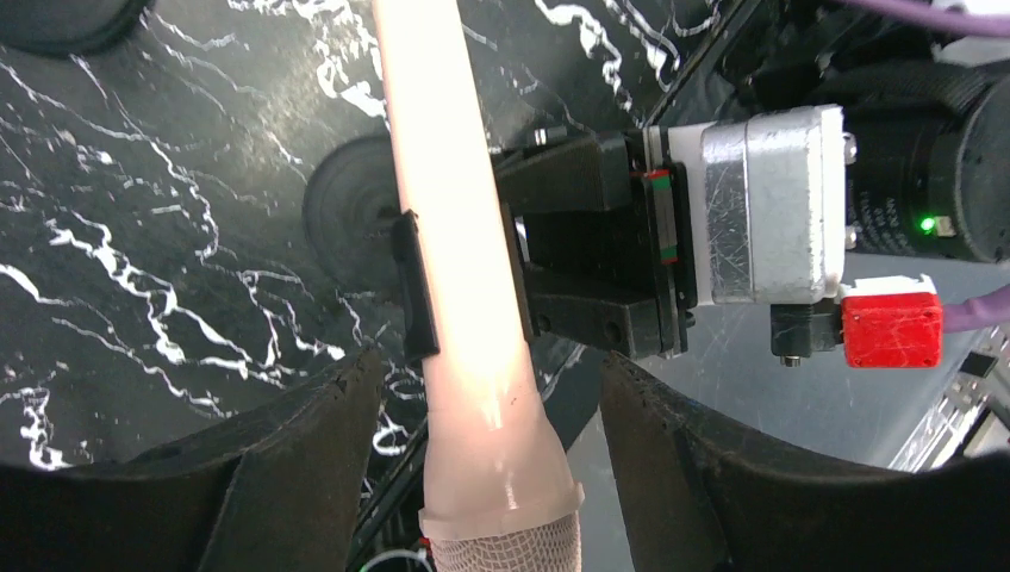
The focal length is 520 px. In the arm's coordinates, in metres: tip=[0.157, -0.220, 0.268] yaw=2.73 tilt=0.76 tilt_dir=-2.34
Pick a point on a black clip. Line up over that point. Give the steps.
Black clip: pixel (418, 316)
Spot straight below the gripper: (487, 352)
Gap right in the image ≈ -0.018 m
Gap up in the image ≈ 0.009 m
Image right, in the arm's axes = (cos(yaw), sin(yaw)) = (cos(2.73), sin(2.73)) = (-0.916, 0.400)
Image up, in the arm's axes = (-sin(yaw), cos(yaw)) = (-0.400, -0.916)
Move = gap right * image right + gap up * image up = -0.018 * (-0.916, 0.400) + 0.009 * (-0.400, -0.916) = (0.013, -0.015) m
New position = tip + move = (0.157, -0.220) + (0.013, -0.015) = (0.170, -0.235) m
Length of the move = sqrt(0.013^2 + (-0.015)^2) = 0.01985 m
Lined up before moving (within 0.02 m)? 0.01985 < 0.02, so yes
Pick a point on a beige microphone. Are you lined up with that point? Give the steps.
Beige microphone: pixel (503, 491)
Spot straight below the gripper: (487, 352)
Gap right in the image ≈ -0.003 m
Gap up in the image ≈ -0.032 m
Image right, in the arm's axes = (cos(yaw), sin(yaw)) = (cos(2.73), sin(2.73)) = (-0.916, 0.400)
Image up, in the arm's axes = (-sin(yaw), cos(yaw)) = (-0.400, -0.916)
Move = gap right * image right + gap up * image up = -0.003 * (-0.916, 0.400) + (-0.032) * (-0.400, -0.916) = (0.016, 0.028) m
New position = tip + move = (0.157, -0.220) + (0.016, 0.028) = (0.173, -0.192) m
Length of the move = sqrt(0.016^2 + 0.028^2) = 0.032 m
Lined up (within 0.02 m)? 0.032 >= 0.02, so no
